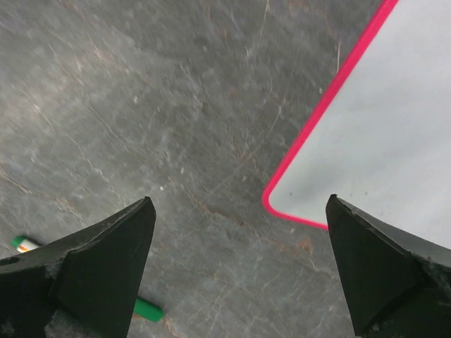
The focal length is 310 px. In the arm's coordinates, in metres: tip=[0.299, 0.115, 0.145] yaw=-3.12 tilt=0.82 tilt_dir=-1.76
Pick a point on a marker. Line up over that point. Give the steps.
Marker: pixel (22, 243)
Where the gripper would land: (210, 175)
Gap right in the image ≈ -0.156 m
Gap up in the image ≈ -0.052 m
Image right, in the arm's axes = (cos(yaw), sin(yaw)) = (cos(-3.12), sin(-3.12)) = (-1.000, -0.022)
Image up, in the arm's axes = (-sin(yaw), cos(yaw)) = (0.022, -1.000)
Move = gap right × image right + gap up × image up = -0.156 × (-1.000, -0.022) + (-0.052) × (0.022, -1.000) = (0.155, 0.055) m
New position = tip + move = (0.299, 0.115) + (0.155, 0.055) = (0.454, 0.170) m
Length of the move = √(0.155² + 0.055²) = 0.164 m
Lined up before the move (within 0.02 m)? 0.164 ≥ 0.02, so no
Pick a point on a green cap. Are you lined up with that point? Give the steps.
Green cap: pixel (144, 309)
Where the gripper would land: (210, 175)
Gap right in the image ≈ -0.061 m
Gap up in the image ≈ -0.121 m
Image right, in the arm's axes = (cos(yaw), sin(yaw)) = (cos(-3.12), sin(-3.12)) = (-1.000, -0.022)
Image up, in the arm's axes = (-sin(yaw), cos(yaw)) = (0.022, -1.000)
Move = gap right × image right + gap up × image up = -0.061 × (-1.000, -0.022) + (-0.121) × (0.022, -1.000) = (0.058, 0.122) m
New position = tip + move = (0.299, 0.115) + (0.058, 0.122) = (0.357, 0.237) m
Length of the move = √(0.058² + 0.122²) = 0.135 m
Lined up (within 0.02 m)? 0.135 ≥ 0.02, so no
